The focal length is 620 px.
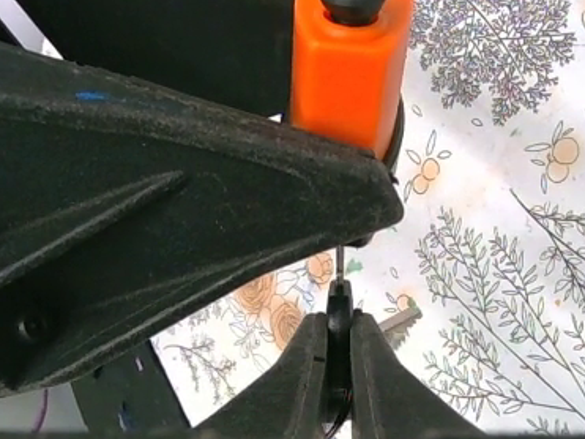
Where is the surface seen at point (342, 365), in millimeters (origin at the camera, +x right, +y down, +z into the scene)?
(10, 29, 123)

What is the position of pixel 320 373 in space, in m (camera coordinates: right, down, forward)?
(0.005, 0.025, 0.101)

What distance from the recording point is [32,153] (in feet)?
0.329

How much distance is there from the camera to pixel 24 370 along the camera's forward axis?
0.119m

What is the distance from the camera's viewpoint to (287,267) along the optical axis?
33.0cm

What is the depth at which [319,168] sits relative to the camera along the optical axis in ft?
0.323

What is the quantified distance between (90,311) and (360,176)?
0.060 metres

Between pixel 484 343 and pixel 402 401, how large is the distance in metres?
0.156

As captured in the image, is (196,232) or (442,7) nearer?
(196,232)

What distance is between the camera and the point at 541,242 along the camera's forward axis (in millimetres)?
216

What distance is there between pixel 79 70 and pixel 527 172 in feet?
0.569

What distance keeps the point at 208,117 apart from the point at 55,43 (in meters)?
0.076

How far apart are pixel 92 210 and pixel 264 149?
31mm

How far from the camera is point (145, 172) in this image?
0.102 meters

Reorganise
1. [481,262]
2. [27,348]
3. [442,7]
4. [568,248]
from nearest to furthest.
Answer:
[27,348]
[568,248]
[481,262]
[442,7]

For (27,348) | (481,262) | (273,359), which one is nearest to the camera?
(27,348)

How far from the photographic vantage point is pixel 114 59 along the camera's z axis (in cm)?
15.3

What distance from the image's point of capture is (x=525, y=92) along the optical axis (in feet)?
0.741

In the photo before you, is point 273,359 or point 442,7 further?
point 273,359

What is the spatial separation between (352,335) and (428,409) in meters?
0.041

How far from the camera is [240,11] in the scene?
140mm

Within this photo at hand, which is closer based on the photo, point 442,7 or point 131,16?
point 131,16

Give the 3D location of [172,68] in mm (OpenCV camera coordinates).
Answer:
(-28, -36, 152)
